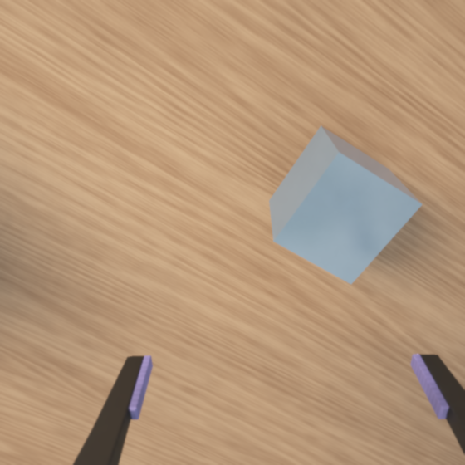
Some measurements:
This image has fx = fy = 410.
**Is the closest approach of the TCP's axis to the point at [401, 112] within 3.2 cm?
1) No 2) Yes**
1) No

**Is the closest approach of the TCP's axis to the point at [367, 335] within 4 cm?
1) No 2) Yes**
1) No

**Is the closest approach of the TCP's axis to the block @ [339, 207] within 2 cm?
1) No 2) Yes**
1) No

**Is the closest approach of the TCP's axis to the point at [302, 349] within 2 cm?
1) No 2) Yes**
1) No

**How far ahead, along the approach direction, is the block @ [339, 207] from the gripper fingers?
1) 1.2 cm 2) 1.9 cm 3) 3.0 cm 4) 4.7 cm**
3) 3.0 cm

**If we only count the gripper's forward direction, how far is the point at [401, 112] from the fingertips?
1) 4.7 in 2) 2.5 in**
2) 2.5 in

